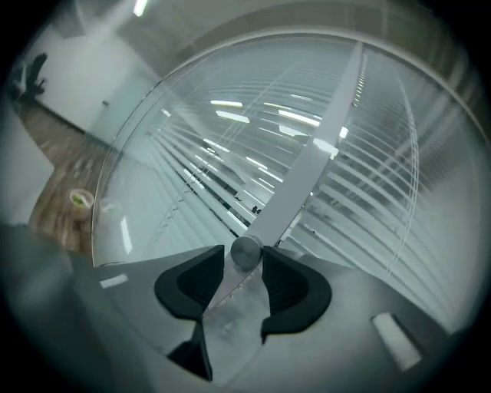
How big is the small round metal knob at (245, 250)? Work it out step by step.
Physical span ≈ 2.5 cm
Endpoints: (235, 240), (258, 263)
Span in pixels = √((258 - 235)² + (263 - 240)²) = 33 px
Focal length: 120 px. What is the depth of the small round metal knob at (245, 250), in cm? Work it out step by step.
Depth = focal length · physical span / span in pixels = 120 · 2.5 / 33 = 9.1 cm
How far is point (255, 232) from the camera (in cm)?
9.7
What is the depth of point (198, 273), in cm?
4.9
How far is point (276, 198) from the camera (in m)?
0.101
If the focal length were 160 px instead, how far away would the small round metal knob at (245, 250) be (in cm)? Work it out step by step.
Depth = focal length · physical span / span in pixels = 160 · 2.5 / 33 = 12.1 cm
